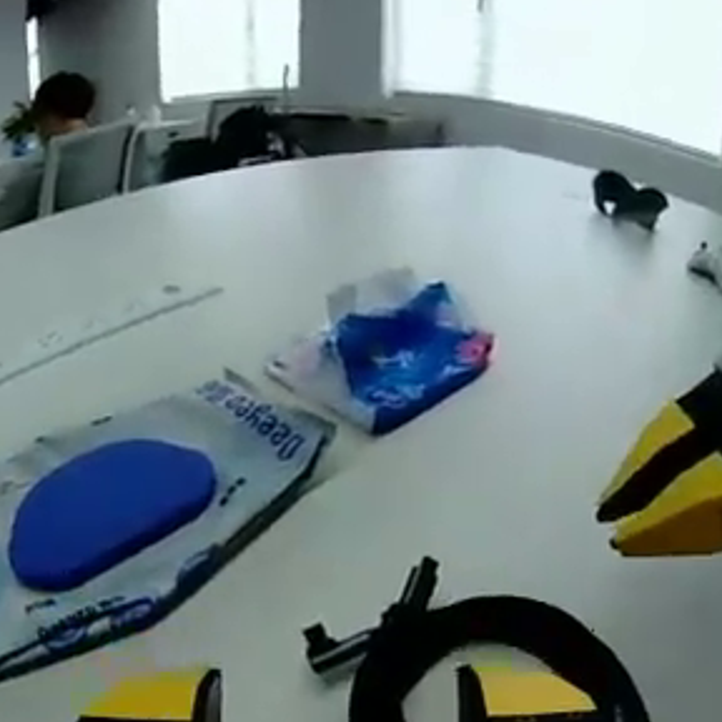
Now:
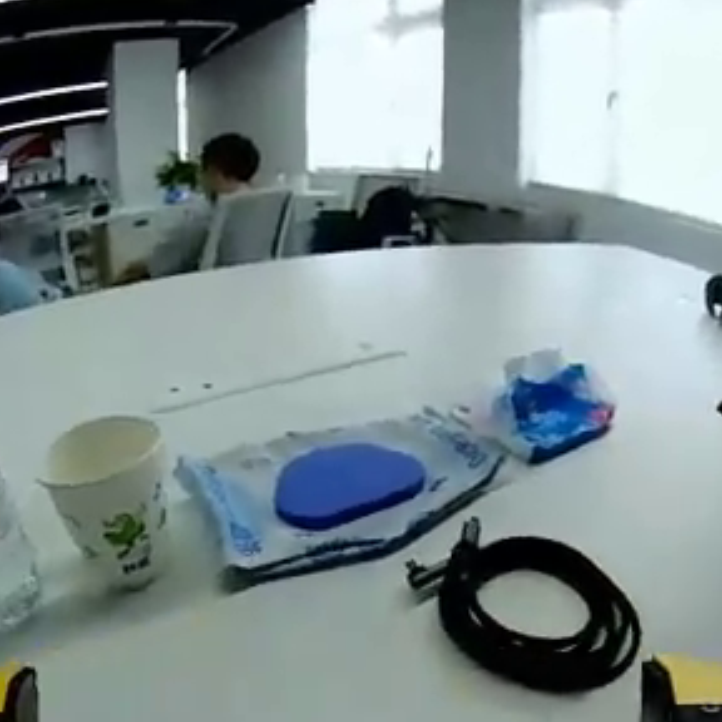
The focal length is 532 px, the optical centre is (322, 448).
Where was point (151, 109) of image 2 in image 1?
[1, 62]
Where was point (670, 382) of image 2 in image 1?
[563, 294]
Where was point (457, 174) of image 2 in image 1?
[317, 88]
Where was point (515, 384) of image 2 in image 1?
[343, 324]
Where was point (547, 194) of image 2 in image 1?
[415, 101]
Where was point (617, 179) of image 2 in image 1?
[490, 80]
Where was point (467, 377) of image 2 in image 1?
[292, 317]
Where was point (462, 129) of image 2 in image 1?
[322, 43]
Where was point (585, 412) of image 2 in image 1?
[452, 347]
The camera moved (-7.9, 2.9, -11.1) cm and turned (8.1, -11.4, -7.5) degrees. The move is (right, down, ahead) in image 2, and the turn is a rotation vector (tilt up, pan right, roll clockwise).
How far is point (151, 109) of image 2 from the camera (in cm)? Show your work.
Same point in image 1: (1, 62)
Lens distortion: too large to triangulate
Estimated depth: about 460.5 cm
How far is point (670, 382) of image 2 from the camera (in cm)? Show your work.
Same point in image 1: (563, 294)
Lens distortion: too large to triangulate
Estimated depth: about 54.5 cm
